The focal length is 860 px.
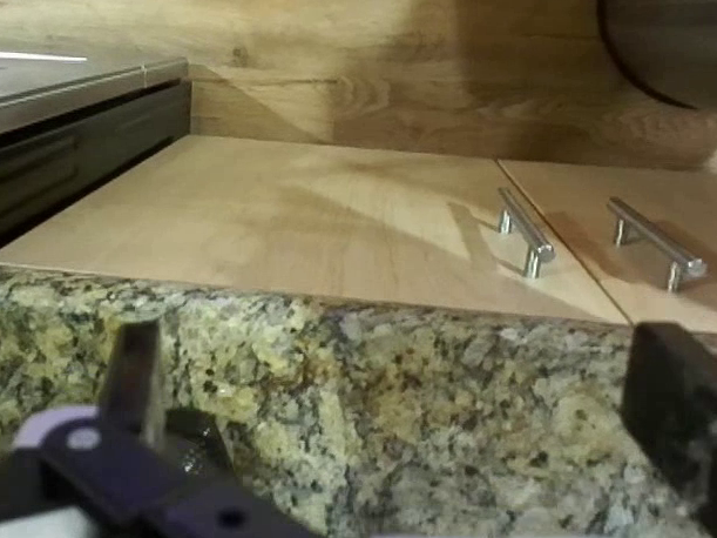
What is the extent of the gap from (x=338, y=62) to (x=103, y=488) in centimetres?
113.5

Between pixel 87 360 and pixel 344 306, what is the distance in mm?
129

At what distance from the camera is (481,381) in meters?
0.41

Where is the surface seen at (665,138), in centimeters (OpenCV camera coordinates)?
(40.3, -17.5, 121.6)

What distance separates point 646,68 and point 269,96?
0.48m

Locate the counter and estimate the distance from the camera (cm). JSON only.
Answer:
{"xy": [351, 389], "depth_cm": 41.3}

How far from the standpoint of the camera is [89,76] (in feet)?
2.50

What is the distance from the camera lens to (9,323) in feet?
1.33

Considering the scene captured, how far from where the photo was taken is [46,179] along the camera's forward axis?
25.46 inches

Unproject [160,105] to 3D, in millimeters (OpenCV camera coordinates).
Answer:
(-239, -197, 1012)

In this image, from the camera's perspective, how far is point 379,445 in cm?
42.1

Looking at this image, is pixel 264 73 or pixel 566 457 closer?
pixel 566 457

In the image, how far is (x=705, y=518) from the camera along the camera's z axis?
14.4 cm

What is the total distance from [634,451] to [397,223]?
337 mm

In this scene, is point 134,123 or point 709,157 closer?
point 134,123

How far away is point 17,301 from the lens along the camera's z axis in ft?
1.33

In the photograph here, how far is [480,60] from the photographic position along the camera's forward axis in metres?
1.19
